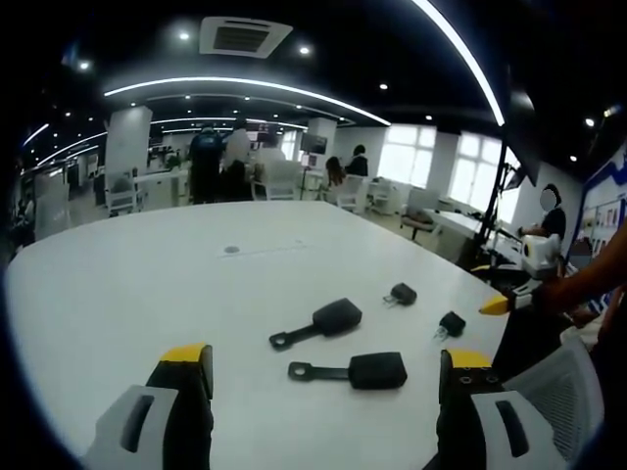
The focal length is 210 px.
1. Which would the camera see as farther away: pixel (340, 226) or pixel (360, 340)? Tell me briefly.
Between pixel (340, 226) and pixel (360, 340), the greater distance from the camera belongs to pixel (340, 226).
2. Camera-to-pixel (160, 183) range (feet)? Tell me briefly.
Pixel (160, 183) appears at a camera distance of 7 ft.
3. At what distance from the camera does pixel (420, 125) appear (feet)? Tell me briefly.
Looking through the camera, pixel (420, 125) is about 14 ft away.
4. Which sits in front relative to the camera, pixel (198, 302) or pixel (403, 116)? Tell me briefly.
From the camera's viewpoint, the closer of pixel (198, 302) and pixel (403, 116) is pixel (198, 302).
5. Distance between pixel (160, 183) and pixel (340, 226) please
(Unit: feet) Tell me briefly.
The vector from pixel (160, 183) to pixel (340, 226) has a length of 10 ft.
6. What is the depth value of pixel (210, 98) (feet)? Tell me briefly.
Pixel (210, 98) lies at roughly 13 ft from the camera.
